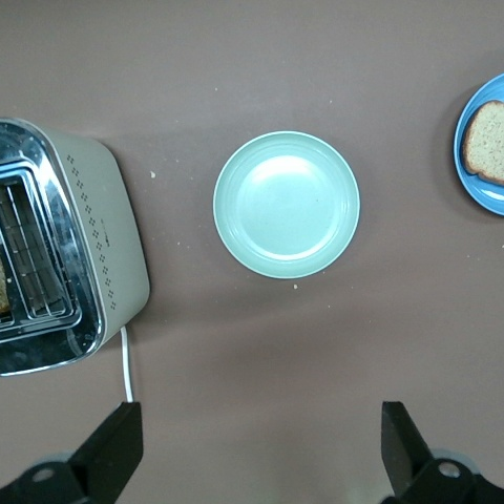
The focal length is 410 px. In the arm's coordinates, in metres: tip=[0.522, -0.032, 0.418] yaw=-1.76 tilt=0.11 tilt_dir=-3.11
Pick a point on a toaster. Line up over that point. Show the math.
Toaster: at (46, 189)
Going straight down, the gripper lands at: (274, 244)
Error right in the picture ≈ -0.213 m
Error up in the picture ≈ 0.085 m
Picture right, in the arm's axes = (cos(yaw), sin(yaw)) = (cos(-1.76), sin(-1.76)) = (-0.188, -0.982)
Picture up, in the arm's axes = (-sin(yaw), cos(yaw)) = (0.982, -0.188)
Move = error right × picture right + error up × picture up = -0.213 × (-0.188, -0.982) + 0.085 × (0.982, -0.188) = (0.124, 0.193) m
New position = tip + move = (0.522, -0.032) + (0.124, 0.193) = (0.646, 0.161) m
Length of the move = √(0.124² + 0.193²) = 0.229 m
Already lined up (within 0.02 m)? 0.229 ≥ 0.02, so no
